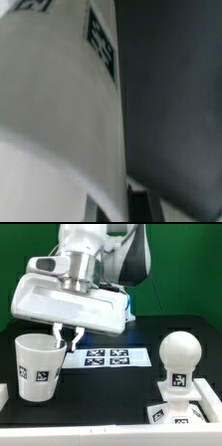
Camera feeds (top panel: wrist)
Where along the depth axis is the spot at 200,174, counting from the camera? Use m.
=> 0.200 meters
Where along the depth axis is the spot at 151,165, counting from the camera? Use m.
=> 0.220 meters
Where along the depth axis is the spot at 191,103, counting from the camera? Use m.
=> 0.165 meters
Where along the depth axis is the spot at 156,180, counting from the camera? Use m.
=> 0.229 meters
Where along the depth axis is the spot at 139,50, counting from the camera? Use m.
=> 0.158 meters
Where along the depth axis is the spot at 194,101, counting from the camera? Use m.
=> 0.163 meters
